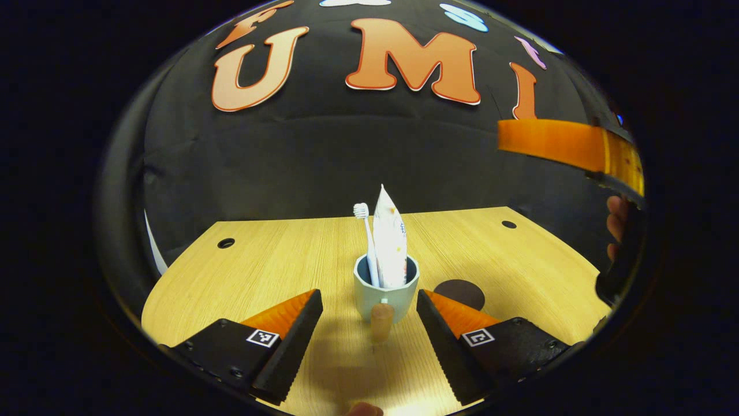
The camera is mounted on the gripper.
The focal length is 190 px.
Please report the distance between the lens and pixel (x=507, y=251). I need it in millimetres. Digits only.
347
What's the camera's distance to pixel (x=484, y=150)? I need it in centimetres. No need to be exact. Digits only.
47
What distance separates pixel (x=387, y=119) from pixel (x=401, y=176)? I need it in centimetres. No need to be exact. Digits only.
18
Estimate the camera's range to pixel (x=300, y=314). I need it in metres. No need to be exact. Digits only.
0.10
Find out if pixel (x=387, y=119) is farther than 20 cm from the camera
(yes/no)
Yes.
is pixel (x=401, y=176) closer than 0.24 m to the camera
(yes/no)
No.
